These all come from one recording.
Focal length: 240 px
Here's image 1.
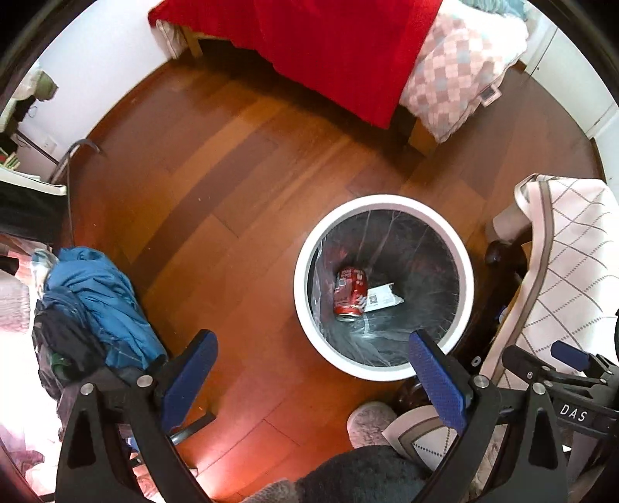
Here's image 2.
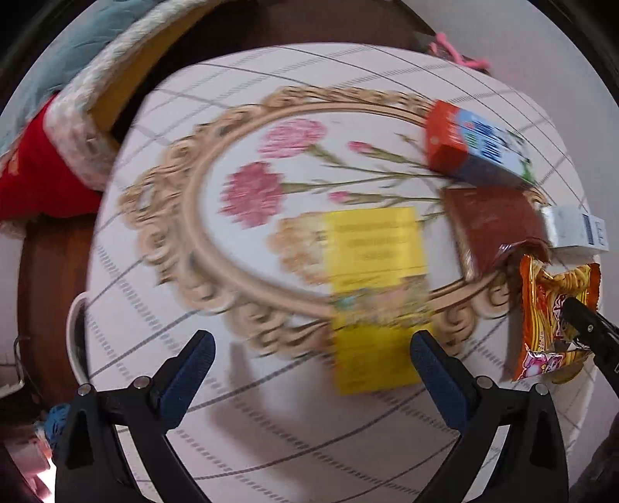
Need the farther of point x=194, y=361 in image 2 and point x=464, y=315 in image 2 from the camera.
Point x=464, y=315 in image 2.
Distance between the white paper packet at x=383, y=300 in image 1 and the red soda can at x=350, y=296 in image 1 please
About 6.9 cm.
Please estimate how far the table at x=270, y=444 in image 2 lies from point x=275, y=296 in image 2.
About 9.2 cm.
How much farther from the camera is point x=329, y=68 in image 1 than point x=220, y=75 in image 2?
30.6 cm.
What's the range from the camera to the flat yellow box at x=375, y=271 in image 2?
About 12.6 cm.
